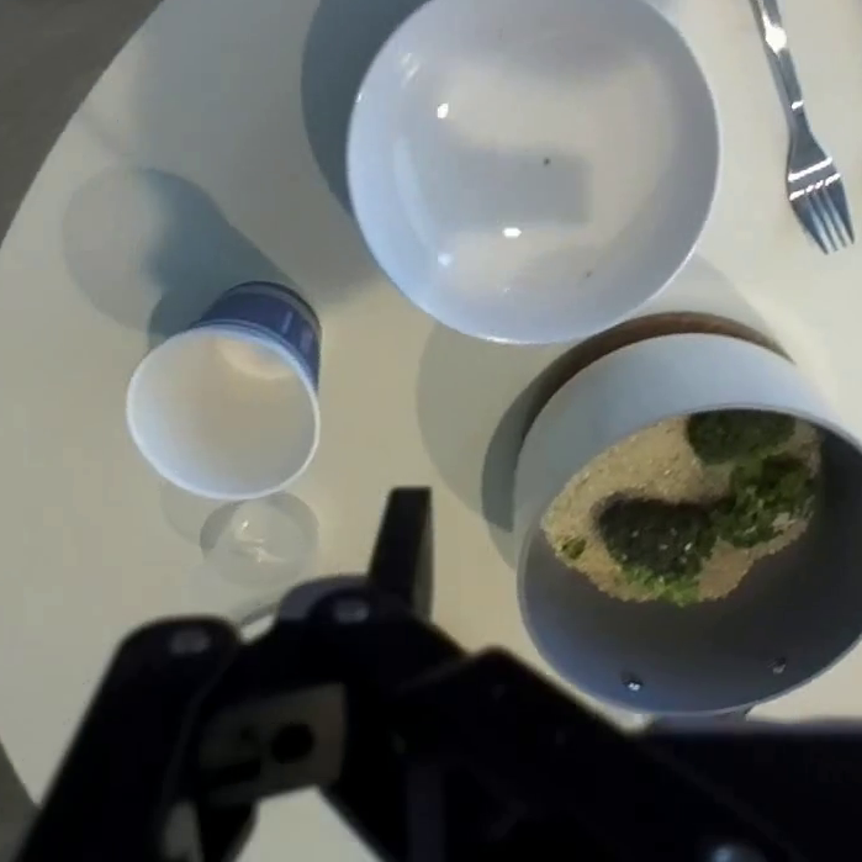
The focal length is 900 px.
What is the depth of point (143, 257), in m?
0.495
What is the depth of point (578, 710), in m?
0.090
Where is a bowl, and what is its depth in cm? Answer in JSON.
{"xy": [532, 157], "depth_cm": 47.1}
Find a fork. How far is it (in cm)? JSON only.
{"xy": [818, 197], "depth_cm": 49.2}
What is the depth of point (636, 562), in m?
0.537
